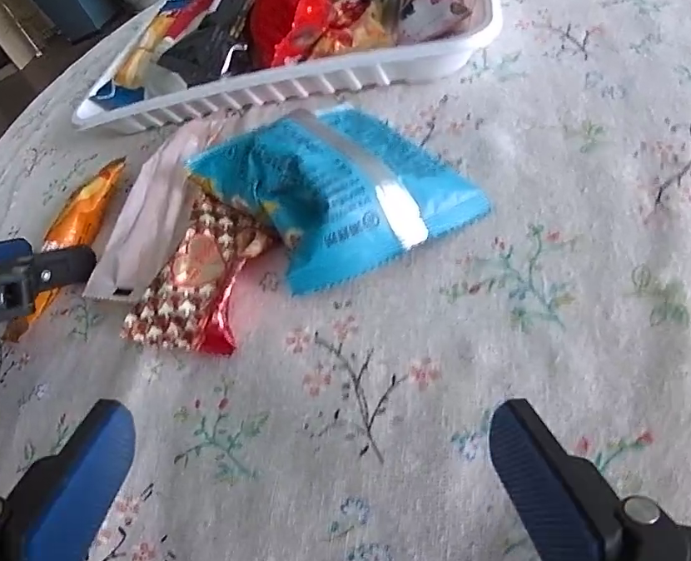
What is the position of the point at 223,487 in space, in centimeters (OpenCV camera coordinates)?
(-3.7, 6.5, 14.8)

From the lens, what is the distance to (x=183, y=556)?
136 millimetres

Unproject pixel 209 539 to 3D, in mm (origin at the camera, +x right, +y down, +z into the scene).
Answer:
(-40, 80, 138)

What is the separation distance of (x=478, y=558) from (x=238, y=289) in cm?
13.1

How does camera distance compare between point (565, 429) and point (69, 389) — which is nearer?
point (565, 429)

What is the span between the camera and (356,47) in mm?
253

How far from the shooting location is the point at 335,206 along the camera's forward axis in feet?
0.548

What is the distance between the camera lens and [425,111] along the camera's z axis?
0.731 feet

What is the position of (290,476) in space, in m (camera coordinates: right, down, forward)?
(-0.016, 0.059, 0.144)

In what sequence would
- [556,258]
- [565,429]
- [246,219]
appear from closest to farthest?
1. [565,429]
2. [556,258]
3. [246,219]

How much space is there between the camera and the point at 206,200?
210mm

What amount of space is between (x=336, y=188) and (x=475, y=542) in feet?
0.385

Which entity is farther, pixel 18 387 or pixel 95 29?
pixel 95 29

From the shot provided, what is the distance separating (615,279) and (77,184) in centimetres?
32.6

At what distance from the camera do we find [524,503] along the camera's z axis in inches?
3.57

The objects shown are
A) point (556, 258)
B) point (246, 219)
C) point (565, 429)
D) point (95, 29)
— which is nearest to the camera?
point (565, 429)

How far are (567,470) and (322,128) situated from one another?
0.153 metres

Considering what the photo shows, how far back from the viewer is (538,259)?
160mm

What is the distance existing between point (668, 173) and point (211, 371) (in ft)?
0.605

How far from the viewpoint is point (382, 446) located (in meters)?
0.142

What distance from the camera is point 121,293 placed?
0.711 ft

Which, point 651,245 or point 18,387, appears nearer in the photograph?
point 651,245

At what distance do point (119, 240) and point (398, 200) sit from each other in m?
0.140
